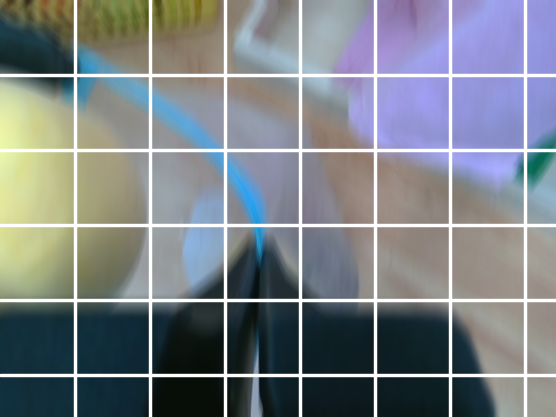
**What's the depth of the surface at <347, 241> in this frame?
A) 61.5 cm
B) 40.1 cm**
B)

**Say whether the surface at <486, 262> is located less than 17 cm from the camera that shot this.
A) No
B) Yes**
A)

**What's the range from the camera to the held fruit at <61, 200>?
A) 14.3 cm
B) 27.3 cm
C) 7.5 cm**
C)

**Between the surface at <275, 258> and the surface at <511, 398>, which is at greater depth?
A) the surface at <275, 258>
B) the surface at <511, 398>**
B)

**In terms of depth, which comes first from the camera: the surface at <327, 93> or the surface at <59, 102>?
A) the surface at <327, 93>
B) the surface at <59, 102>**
B)

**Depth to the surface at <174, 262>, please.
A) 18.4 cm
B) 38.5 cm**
B)

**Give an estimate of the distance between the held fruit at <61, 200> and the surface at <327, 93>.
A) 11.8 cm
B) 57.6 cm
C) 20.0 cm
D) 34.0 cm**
D)

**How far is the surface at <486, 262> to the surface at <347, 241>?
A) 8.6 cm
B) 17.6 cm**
B)

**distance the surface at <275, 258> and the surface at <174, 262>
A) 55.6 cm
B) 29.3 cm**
B)

